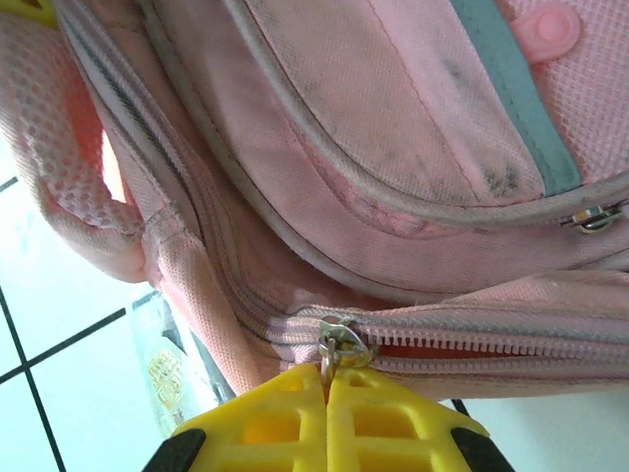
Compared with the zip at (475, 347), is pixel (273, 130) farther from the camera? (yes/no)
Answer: yes
